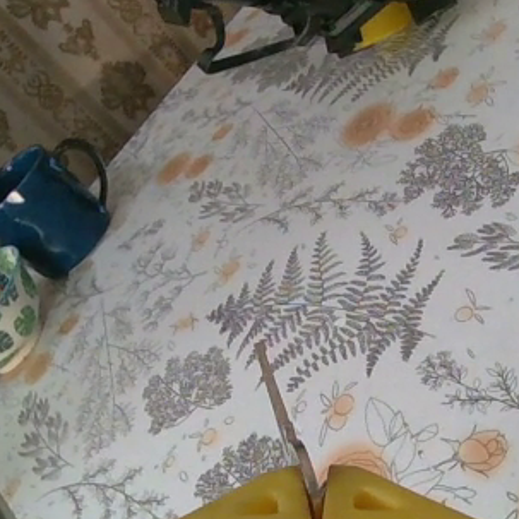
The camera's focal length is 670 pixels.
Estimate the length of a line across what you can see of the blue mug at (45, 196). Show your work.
Real span ≈ 10.8 cm
Edges: (5, 165), (99, 237)
Apparent span = √((99 - 5)² + (237 - 165)²) = 118 px
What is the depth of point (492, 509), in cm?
23.0
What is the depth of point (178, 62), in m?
0.826
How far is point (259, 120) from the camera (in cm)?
54.8
